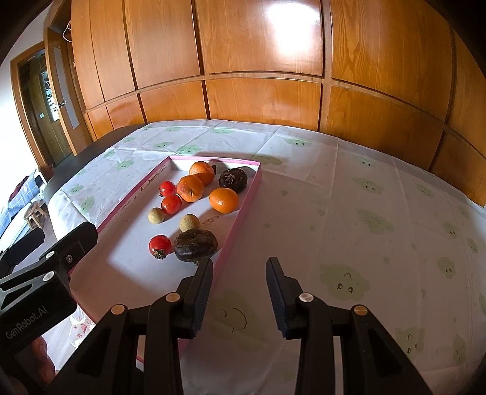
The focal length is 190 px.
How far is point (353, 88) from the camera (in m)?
0.33
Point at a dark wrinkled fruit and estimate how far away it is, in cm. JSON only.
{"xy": [193, 244], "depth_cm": 17.9}
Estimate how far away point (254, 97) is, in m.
0.47
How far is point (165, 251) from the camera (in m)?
0.20
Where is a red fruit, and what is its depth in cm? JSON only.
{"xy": [171, 204], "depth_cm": 24.8}
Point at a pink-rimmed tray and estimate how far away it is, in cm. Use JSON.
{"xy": [120, 272], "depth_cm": 19.5}
